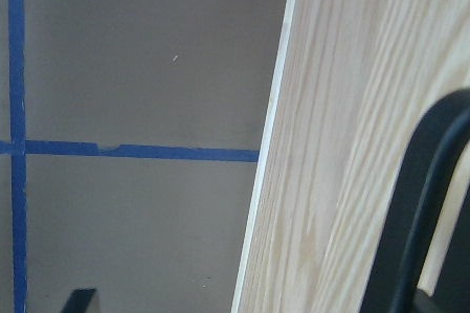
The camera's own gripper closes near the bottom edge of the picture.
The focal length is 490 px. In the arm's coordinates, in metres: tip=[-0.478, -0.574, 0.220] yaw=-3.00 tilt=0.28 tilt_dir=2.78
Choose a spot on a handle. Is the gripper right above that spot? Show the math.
Handle: at (406, 258)
Going straight down, the gripper lands at: (160, 139)
Offset right in the image: about 0.032 m
Offset up in the image: about 0.029 m, ignoring height (the point only appears below the landing spot because of the viewpoint)
Image right, in the arm's axes = (cos(yaw), sin(yaw)) = (cos(-3.00), sin(-3.00)) = (-0.990, -0.141)
Image up, in the arm's axes = (-sin(yaw), cos(yaw)) = (0.141, -0.990)
Move = offset right * image right + offset up * image up = 0.032 * (-0.990, -0.141) + 0.029 * (0.141, -0.990) = (-0.028, -0.033) m
Goal = tip + move = (-0.478, -0.574) + (-0.028, -0.033) = (-0.506, -0.607) m
Distance to move = sqrt((-0.028)^2 + (-0.033)^2) = 0.043 m
Lined up (within 0.02 m)? 0.043 >= 0.02, so no
